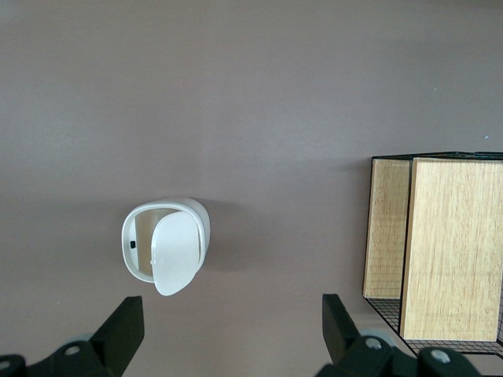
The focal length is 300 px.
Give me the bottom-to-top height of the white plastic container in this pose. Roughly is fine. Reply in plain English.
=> The white plastic container rises 0.23 metres from the work surface.
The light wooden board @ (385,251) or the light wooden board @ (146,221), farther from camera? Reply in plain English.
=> Of the light wooden board @ (385,251) and the light wooden board @ (146,221), the one with the larger depth is the light wooden board @ (385,251).
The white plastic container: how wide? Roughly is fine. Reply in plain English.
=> The physical width of the white plastic container comes out to 0.14 metres.
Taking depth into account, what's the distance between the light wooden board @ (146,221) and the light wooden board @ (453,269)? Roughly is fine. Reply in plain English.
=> Measured point to point, the light wooden board @ (146,221) and the light wooden board @ (453,269) are 0.49 metres apart.
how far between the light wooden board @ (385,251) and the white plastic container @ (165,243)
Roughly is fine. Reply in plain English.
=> Between the light wooden board @ (385,251) and the white plastic container @ (165,243), the distance is 0.44 metres.
